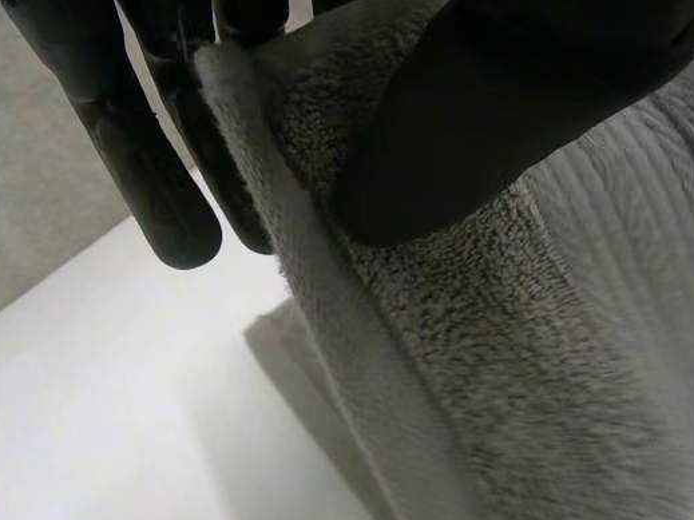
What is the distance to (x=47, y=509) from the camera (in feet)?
1.046

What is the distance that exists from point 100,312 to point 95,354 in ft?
0.207

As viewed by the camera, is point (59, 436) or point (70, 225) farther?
point (70, 225)

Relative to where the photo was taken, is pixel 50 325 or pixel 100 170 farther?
pixel 100 170

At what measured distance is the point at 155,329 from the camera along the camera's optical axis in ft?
1.383

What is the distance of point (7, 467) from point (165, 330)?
0.145 metres

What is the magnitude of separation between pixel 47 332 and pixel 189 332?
204 mm

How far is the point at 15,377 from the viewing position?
465mm

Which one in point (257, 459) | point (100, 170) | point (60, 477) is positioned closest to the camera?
point (257, 459)

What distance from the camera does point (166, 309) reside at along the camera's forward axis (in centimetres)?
43.7

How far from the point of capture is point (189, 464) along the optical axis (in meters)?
0.298

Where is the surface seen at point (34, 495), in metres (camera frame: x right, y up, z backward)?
(-0.205, -0.154, -0.333)

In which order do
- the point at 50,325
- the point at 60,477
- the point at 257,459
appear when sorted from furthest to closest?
the point at 50,325
the point at 60,477
the point at 257,459

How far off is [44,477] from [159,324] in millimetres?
134

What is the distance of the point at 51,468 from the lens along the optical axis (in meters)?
0.347

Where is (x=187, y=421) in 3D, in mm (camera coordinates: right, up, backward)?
(-100, -102, -325)

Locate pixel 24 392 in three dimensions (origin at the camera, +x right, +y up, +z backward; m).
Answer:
(-0.277, -0.114, -0.438)

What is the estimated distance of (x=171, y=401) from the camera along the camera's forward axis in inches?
13.66

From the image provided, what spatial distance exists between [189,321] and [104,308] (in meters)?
0.131

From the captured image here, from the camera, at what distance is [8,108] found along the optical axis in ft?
1.793

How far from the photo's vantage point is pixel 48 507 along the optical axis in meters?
0.321

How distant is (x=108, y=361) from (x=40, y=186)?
287 millimetres
